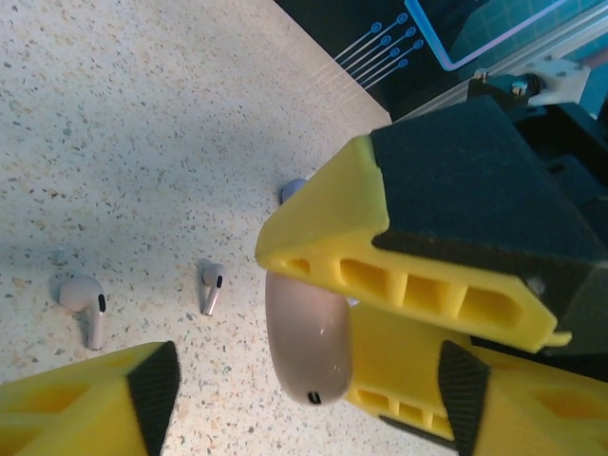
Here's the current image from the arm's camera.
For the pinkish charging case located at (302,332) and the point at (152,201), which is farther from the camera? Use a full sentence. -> Of the pinkish charging case located at (302,332) and the point at (152,201), the one farther from the camera is the point at (152,201).
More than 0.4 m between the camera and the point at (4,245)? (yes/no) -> No.
